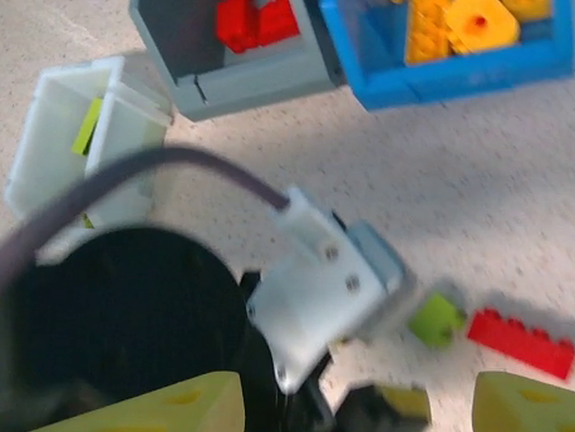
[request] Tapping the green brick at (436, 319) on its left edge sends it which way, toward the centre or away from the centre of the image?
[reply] away from the centre
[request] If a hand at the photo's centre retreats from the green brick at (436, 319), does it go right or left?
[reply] left
